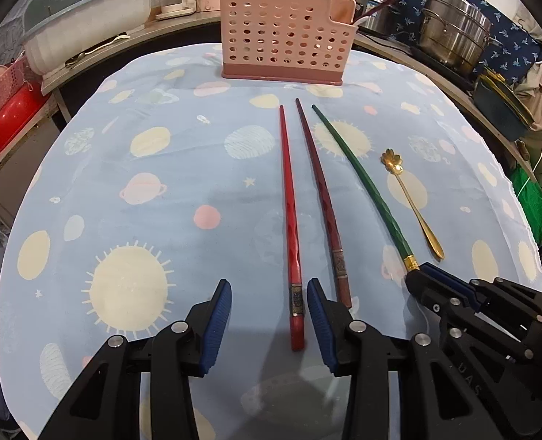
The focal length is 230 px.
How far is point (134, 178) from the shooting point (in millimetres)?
171

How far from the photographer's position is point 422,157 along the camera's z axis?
0.711ft

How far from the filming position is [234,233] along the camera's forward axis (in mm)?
151

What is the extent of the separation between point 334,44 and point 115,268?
355 mm

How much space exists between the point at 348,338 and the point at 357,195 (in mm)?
131

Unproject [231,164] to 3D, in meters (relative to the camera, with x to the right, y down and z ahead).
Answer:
(-0.033, -0.047, 0.184)

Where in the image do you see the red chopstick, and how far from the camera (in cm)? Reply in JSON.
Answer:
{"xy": [290, 215], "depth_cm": 15.9}

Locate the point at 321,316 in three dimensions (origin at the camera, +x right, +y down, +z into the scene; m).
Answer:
(0.022, 0.041, 0.089)

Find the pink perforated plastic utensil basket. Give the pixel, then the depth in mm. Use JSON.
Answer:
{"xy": [282, 36], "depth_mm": 222}

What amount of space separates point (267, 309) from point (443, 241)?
0.166 m

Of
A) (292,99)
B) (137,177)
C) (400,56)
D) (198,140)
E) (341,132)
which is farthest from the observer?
(400,56)

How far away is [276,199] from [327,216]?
40 millimetres

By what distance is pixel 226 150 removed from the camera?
19.3 centimetres

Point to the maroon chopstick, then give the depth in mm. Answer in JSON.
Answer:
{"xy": [328, 209], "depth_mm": 165}

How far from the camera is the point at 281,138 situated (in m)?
0.206

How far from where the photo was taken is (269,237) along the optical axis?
152 millimetres

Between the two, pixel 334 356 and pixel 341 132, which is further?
pixel 341 132

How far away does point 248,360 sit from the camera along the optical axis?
10.9cm

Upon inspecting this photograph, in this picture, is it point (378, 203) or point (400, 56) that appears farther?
point (400, 56)

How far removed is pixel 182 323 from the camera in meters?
0.075
